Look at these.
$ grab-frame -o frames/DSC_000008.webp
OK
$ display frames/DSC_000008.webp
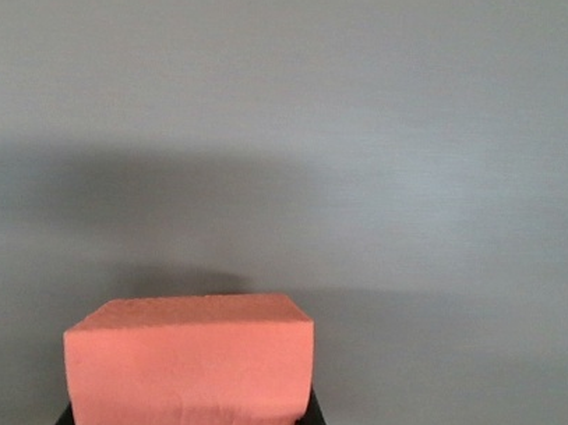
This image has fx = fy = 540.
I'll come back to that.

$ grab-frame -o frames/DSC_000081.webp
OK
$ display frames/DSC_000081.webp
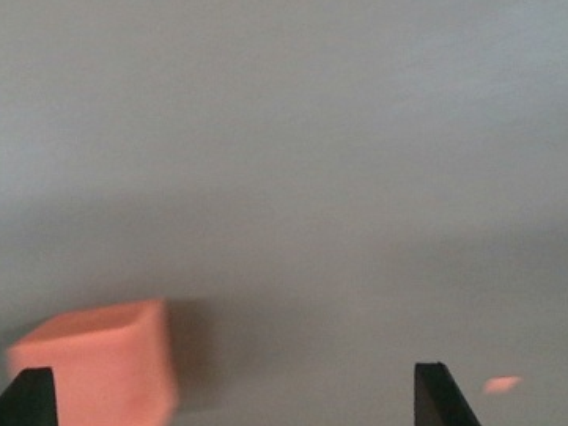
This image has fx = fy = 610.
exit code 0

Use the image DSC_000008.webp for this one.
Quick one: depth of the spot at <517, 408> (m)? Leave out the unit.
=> 0.221
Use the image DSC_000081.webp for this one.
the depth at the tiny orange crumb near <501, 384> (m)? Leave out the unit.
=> 0.354
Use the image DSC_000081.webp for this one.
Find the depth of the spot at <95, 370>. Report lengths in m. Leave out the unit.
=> 0.308
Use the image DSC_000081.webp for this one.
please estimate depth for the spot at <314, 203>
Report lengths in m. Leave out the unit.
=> 0.344
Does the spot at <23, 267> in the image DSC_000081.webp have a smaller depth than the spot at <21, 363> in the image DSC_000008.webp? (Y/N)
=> N.
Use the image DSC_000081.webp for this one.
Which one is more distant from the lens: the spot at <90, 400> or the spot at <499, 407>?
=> spot at <499, 407>
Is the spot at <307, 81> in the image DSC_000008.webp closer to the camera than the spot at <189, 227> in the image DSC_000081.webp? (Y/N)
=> Y.
